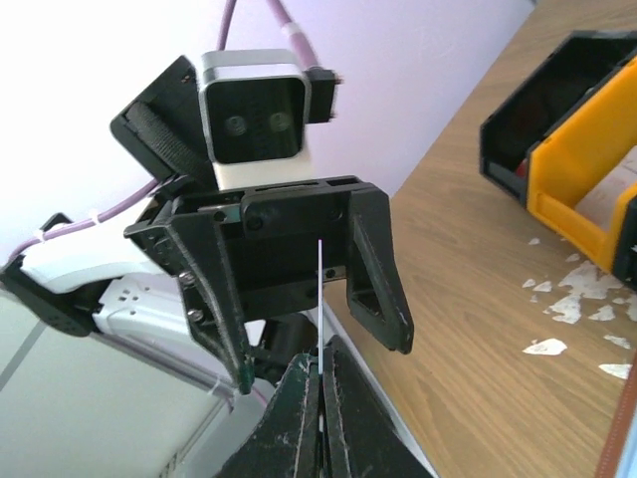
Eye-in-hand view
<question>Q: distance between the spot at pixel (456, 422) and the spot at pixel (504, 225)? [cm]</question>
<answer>23.4 cm</answer>
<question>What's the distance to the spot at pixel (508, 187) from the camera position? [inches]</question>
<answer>17.7 in</answer>
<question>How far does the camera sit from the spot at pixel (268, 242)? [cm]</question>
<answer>19.9 cm</answer>
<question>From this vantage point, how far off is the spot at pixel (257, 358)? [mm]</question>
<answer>437 mm</answer>
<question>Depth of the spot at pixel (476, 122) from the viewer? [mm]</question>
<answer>652 mm</answer>
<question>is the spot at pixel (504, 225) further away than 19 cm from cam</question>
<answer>yes</answer>
